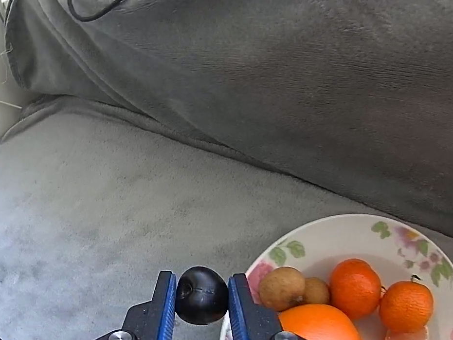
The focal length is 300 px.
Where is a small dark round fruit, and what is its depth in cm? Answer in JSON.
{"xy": [203, 292], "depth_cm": 11.6}
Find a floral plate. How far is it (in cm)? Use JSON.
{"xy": [397, 251], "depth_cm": 18.1}
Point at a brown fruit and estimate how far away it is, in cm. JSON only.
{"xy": [281, 290], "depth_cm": 16.5}
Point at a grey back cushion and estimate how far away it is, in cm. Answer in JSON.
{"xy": [379, 77], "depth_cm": 13.2}
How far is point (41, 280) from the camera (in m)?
0.25
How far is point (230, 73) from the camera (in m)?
0.18
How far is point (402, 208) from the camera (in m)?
0.21
